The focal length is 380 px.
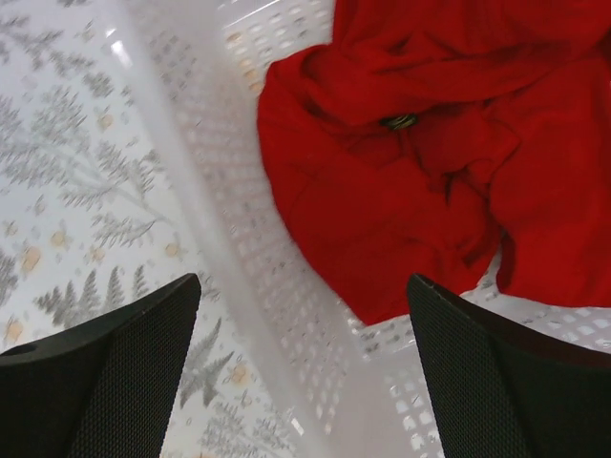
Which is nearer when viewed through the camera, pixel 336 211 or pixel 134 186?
pixel 336 211

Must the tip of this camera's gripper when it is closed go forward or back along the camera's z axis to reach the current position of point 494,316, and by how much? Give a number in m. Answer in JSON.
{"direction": "back", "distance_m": 0.050}

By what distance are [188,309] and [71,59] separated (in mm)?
247

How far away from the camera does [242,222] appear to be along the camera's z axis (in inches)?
7.88

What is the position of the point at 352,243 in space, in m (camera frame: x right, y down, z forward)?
(0.029, 0.007, 0.236)

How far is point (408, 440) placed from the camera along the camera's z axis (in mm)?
287

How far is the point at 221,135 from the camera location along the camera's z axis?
0.726 ft

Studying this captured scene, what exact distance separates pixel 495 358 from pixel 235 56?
26.3cm

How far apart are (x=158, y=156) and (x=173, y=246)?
68mm

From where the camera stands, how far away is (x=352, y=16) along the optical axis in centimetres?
22.8

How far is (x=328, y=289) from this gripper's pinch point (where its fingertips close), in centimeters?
13.3

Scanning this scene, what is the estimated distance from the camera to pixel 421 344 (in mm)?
131

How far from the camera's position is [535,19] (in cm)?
17.5

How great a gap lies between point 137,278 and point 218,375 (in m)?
0.096

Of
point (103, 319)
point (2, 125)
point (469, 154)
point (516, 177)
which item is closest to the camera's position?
point (103, 319)

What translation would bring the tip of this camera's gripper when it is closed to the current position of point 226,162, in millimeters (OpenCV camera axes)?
(-43, -59, 62)

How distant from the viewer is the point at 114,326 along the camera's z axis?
0.296ft

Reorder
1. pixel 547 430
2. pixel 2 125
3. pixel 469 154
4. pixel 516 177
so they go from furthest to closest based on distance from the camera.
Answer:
1. pixel 2 125
2. pixel 516 177
3. pixel 469 154
4. pixel 547 430

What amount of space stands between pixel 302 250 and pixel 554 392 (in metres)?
0.186

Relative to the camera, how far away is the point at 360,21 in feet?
0.721

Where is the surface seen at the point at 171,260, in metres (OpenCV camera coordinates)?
(-0.101, 0.020, 0.282)

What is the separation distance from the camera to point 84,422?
0.073 m

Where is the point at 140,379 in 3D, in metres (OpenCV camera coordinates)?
(-0.043, 0.038, 0.097)

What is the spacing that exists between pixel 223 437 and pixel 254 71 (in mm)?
279

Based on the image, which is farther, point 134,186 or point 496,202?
point 134,186

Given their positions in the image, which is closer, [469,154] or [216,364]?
[469,154]

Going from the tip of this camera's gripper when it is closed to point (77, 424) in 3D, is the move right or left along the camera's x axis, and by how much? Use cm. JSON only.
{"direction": "left", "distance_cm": 4.2}
